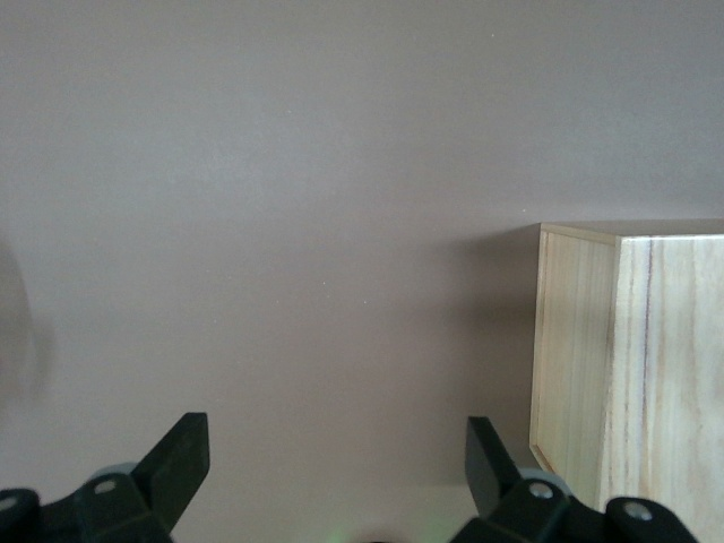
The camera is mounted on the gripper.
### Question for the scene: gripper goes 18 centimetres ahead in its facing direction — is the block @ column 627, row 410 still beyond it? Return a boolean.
true

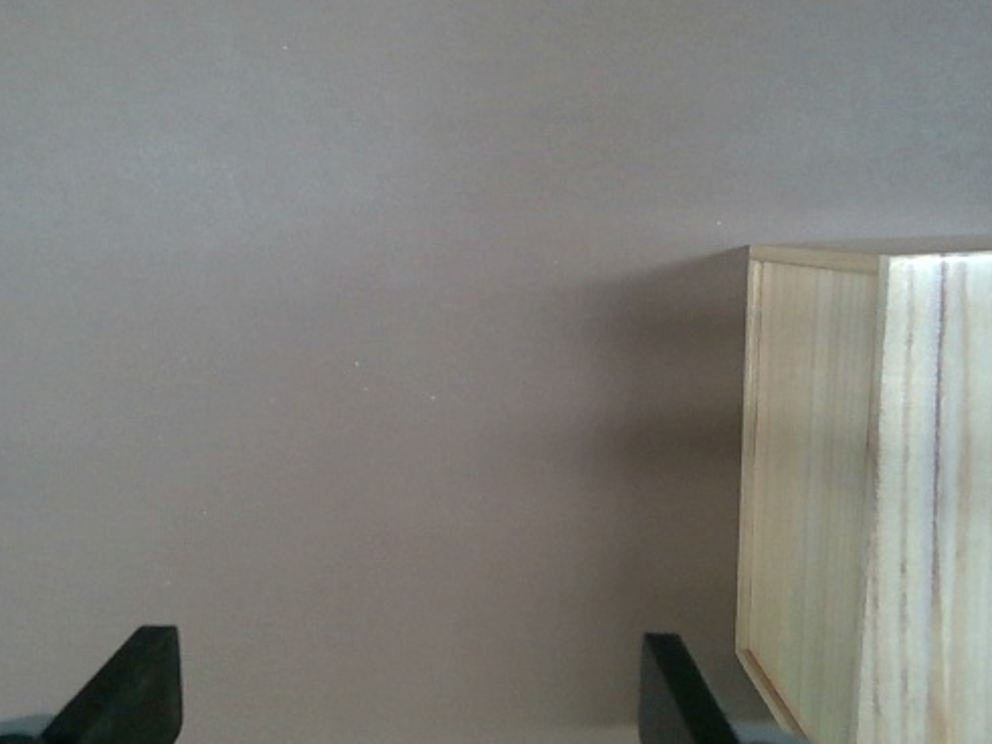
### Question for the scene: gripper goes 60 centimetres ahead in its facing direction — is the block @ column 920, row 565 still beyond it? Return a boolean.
false

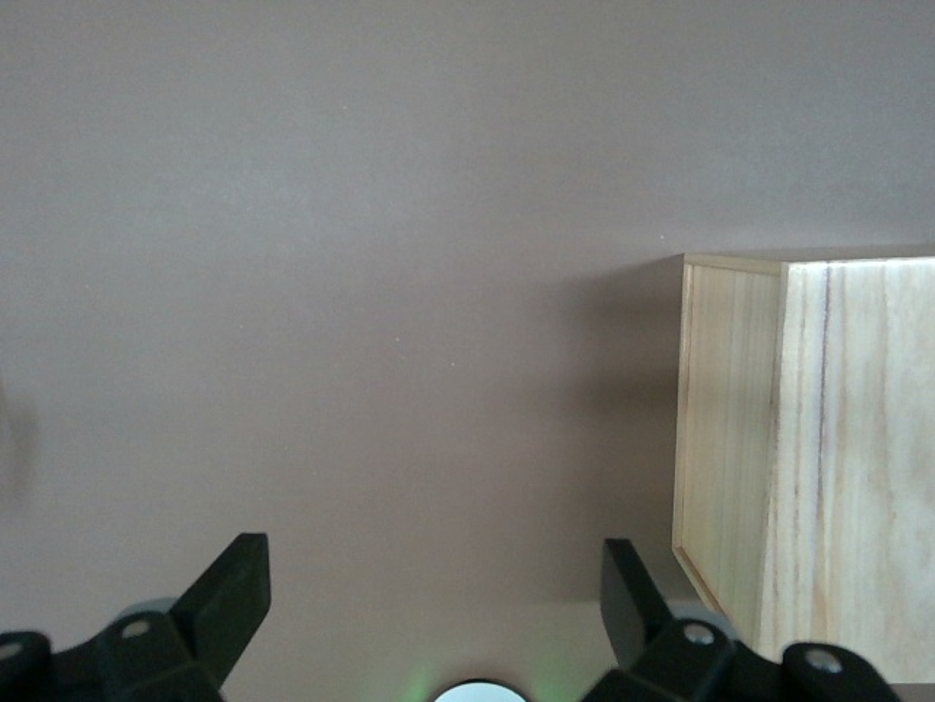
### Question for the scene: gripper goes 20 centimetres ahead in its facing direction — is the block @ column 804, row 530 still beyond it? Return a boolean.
true

